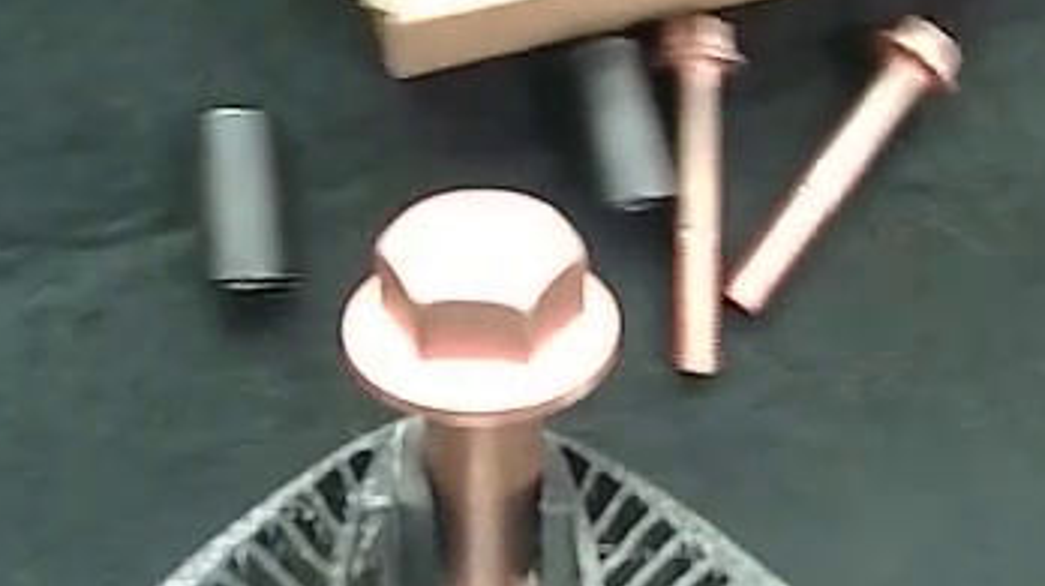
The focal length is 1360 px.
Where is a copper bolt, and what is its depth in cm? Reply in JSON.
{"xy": [920, 61], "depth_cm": 30.7}
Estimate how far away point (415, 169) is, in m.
0.30
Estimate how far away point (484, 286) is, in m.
0.11
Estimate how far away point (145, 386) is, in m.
0.28
